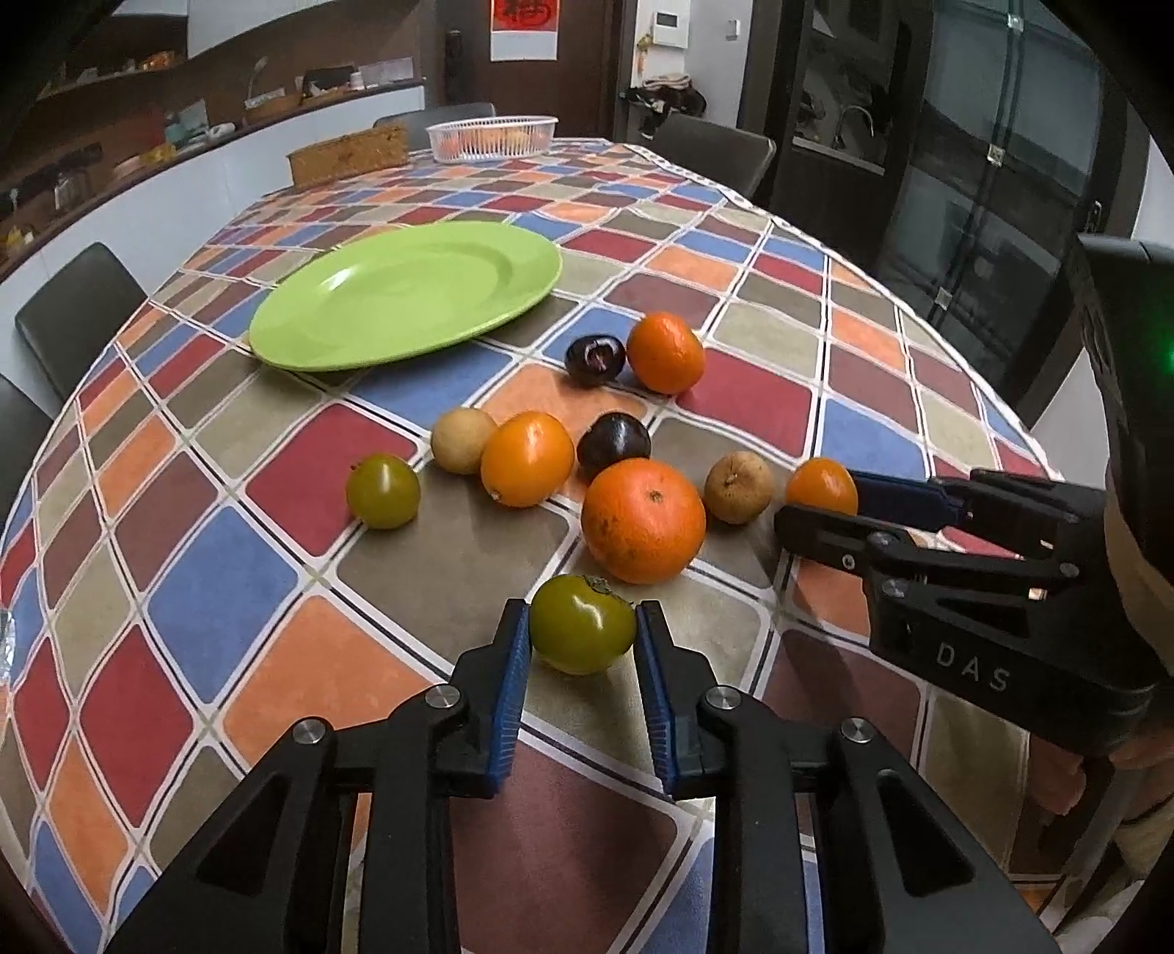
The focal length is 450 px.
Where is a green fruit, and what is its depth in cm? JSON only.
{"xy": [580, 627], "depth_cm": 11.0}
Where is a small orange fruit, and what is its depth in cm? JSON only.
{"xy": [527, 459], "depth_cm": 15.3}
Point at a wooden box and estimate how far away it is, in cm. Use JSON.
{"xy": [381, 147], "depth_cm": 63.5}
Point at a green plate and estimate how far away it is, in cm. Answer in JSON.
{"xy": [417, 289], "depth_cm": 27.6}
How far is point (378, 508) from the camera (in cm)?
14.9
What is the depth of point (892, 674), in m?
0.131
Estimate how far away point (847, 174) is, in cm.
152.3
